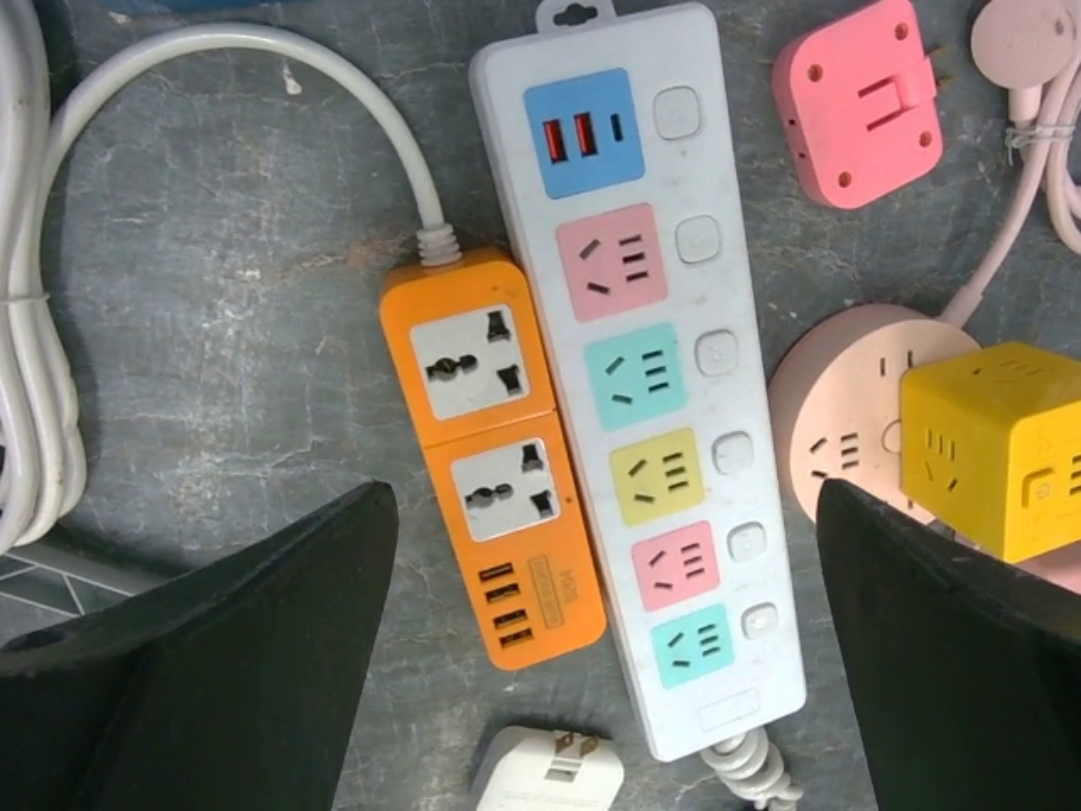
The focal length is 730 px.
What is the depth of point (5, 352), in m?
0.21
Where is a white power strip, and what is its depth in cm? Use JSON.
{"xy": [598, 93], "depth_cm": 22.6}
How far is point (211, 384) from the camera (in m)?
0.25
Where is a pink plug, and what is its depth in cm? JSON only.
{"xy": [852, 80], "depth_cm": 26.1}
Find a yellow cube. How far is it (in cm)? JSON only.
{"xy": [1021, 421], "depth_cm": 24.3}
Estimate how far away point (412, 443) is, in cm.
28.0
